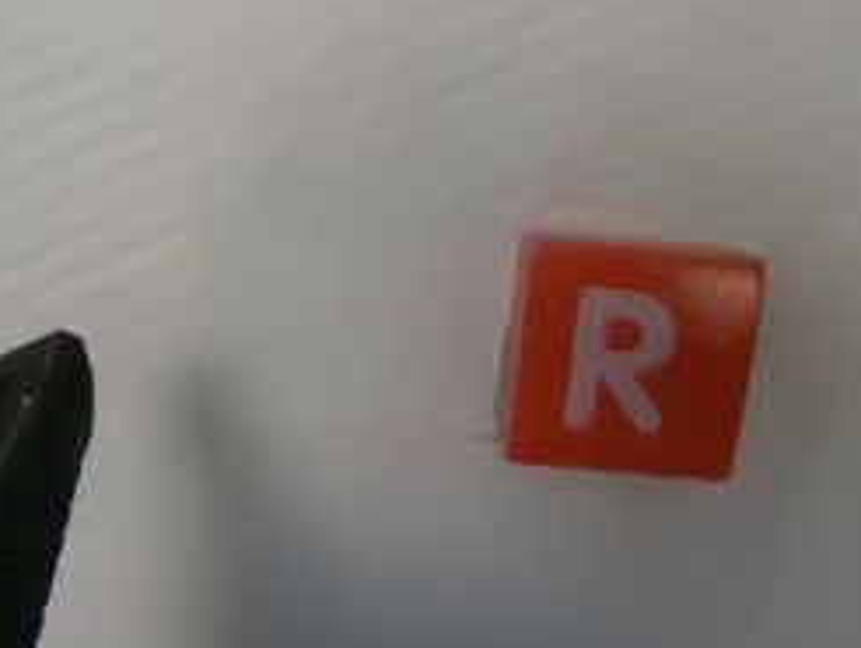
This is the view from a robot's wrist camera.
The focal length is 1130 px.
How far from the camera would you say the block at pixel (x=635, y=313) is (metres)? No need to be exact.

The estimated depth of the block at pixel (x=635, y=313) from the camera is 0.14 m.

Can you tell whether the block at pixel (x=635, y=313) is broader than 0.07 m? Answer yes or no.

No

